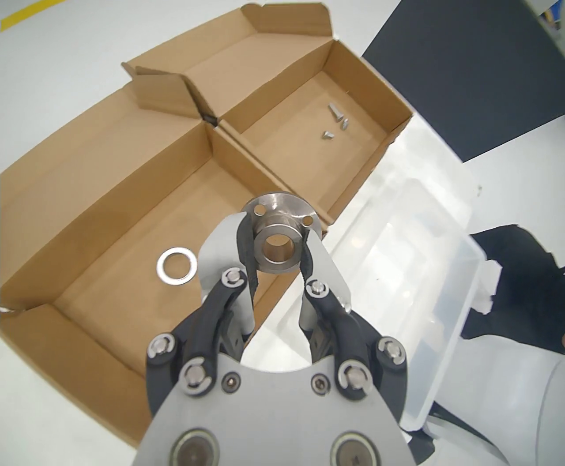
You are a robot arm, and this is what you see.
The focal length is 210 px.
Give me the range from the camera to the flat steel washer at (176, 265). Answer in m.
approximately 0.290m
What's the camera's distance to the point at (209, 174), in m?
approximately 0.329m
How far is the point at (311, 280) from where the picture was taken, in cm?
approximately 9.1cm
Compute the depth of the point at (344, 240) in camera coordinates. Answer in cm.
approximately 37.4cm
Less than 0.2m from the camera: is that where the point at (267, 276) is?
no
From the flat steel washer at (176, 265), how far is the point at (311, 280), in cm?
approximately 25.1cm
